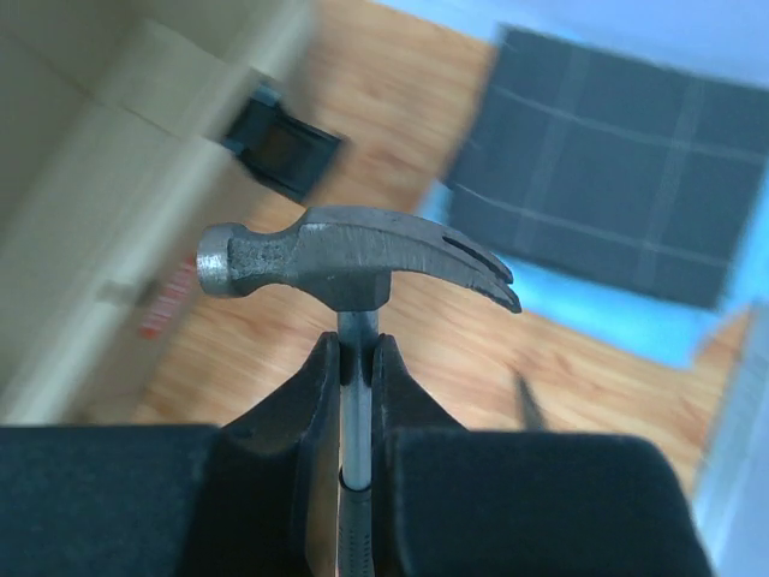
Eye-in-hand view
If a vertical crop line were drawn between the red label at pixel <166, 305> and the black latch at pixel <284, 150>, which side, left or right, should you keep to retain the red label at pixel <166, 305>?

left

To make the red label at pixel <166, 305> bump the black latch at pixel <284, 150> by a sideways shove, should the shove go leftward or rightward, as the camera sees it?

rightward

